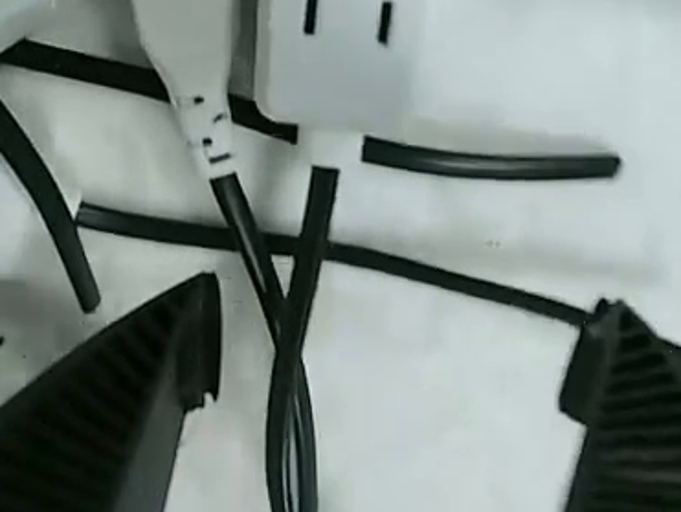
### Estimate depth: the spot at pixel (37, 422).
It's roughly 9.5 centimetres from the lens.

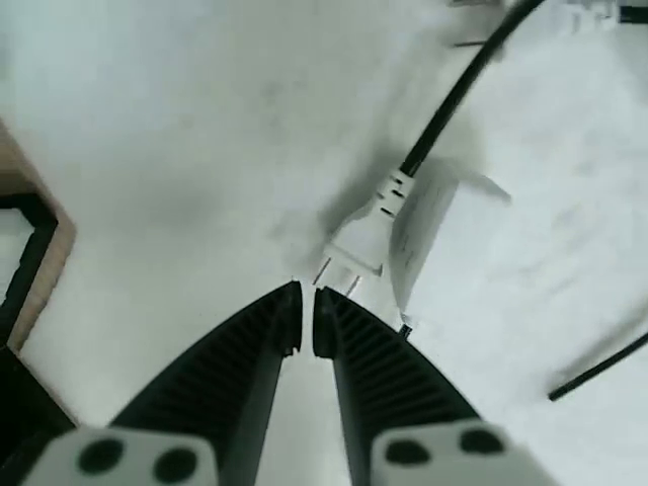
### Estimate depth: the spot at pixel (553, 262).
It's roughly 17.0 centimetres from the lens.

